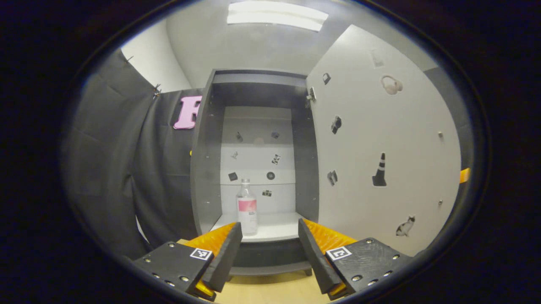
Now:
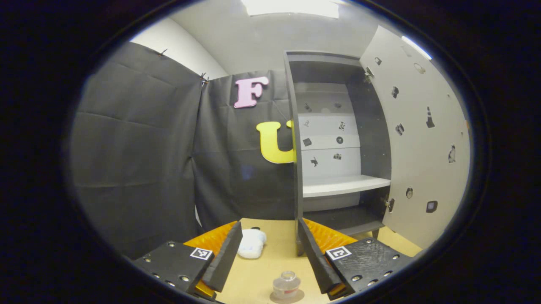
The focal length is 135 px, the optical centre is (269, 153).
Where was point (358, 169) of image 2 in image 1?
[292, 206]
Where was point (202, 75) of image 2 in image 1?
[156, 86]
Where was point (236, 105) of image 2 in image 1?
[175, 126]
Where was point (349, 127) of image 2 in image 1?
[285, 161]
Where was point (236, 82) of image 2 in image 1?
[182, 99]
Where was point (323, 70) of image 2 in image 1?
[261, 93]
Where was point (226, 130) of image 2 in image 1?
[162, 152]
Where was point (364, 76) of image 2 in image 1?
[306, 100]
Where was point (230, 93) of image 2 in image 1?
[173, 111]
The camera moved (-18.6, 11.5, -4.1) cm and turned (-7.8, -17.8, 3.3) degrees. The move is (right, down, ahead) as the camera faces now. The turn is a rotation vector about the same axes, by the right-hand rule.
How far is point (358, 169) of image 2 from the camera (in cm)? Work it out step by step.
Match in image 1: (292, 206)
Lens distortion: too large to triangulate
Estimated depth ≈ 66.7 cm
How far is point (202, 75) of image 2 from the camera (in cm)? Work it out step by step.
Match in image 1: (156, 86)
Lens distortion: too large to triangulate
Estimated depth ≈ 114.9 cm
